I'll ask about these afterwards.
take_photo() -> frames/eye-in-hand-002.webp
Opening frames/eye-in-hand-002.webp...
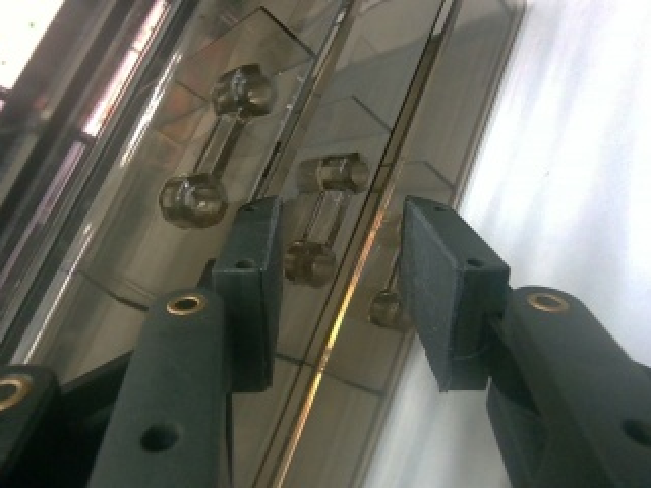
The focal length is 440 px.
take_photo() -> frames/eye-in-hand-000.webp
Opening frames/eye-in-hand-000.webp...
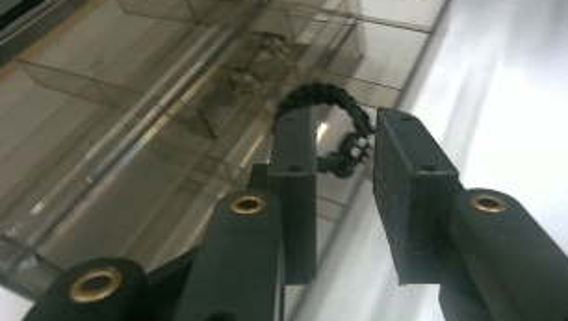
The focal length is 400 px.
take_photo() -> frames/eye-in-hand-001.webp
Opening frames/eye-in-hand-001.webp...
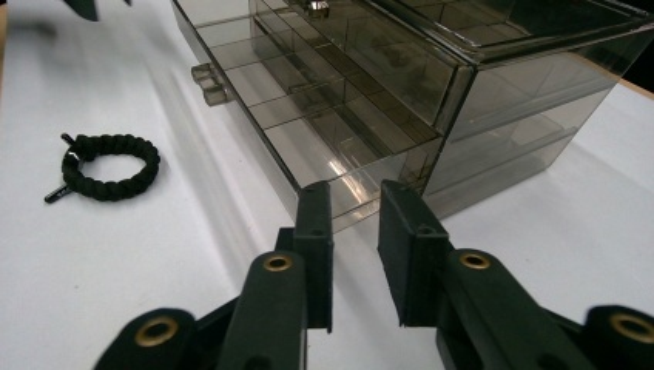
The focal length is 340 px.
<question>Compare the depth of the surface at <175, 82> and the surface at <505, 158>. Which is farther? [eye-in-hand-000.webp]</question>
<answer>The surface at <505, 158>, I'd say.</answer>
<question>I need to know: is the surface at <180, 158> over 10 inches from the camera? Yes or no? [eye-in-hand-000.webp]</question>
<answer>No.</answer>
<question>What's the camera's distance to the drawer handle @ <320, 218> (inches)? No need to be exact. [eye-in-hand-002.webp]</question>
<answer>4 inches.</answer>
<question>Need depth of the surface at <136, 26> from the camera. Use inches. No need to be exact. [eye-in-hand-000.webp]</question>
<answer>The camera is 10 inches from the surface at <136, 26>.</answer>
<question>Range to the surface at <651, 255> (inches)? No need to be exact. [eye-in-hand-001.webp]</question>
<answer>Roughly 8 inches from the viewpoint.</answer>
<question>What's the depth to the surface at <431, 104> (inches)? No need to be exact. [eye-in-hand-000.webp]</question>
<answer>Somewhere near 10 inches.</answer>
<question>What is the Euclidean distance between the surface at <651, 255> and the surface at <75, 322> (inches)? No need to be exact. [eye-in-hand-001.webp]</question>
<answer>Estimated: 12 inches.</answer>
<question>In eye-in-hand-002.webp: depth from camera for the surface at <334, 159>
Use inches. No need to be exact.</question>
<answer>4 inches, roughly.</answer>
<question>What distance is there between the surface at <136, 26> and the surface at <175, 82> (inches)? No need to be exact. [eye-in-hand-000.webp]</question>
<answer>That's roughly 5 inches.</answer>
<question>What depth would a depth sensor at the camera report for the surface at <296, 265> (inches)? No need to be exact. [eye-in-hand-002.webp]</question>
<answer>4 inches, roughly.</answer>
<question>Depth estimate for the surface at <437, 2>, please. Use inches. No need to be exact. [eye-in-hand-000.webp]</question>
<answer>Approximately 9 inches.</answer>
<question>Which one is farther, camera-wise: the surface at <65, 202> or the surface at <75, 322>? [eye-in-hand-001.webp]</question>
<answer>The surface at <65, 202> is further.</answer>
